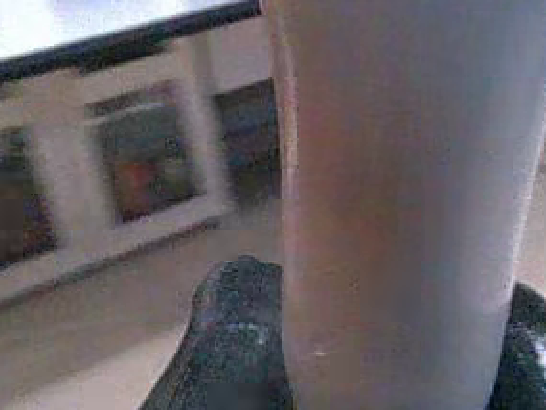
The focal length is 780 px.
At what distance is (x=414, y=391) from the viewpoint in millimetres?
63

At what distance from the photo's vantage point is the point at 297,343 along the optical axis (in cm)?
6.5

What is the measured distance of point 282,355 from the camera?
69mm

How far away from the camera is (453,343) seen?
0.061 meters

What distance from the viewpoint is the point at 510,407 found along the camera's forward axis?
0.067 metres

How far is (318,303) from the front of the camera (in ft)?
0.201

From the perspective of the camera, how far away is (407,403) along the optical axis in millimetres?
64

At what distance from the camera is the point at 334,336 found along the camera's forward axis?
62 millimetres
